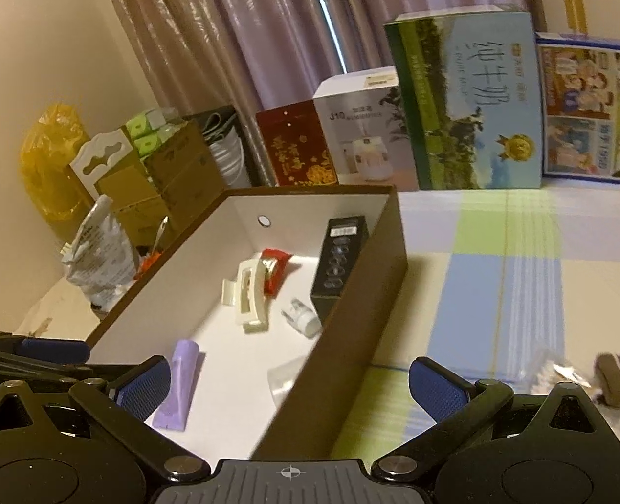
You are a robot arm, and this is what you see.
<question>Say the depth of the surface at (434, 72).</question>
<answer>Its depth is about 432 mm.</answer>
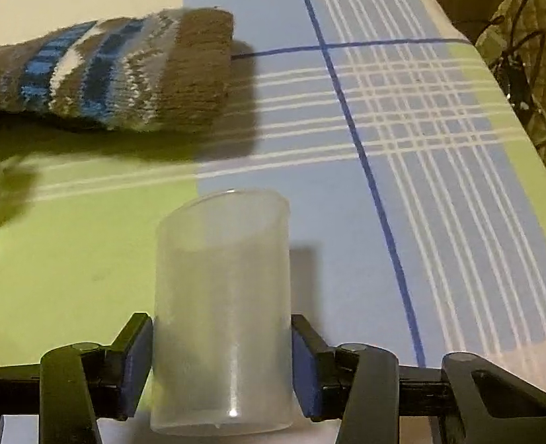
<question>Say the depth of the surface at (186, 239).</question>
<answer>Its depth is about 134 mm.</answer>
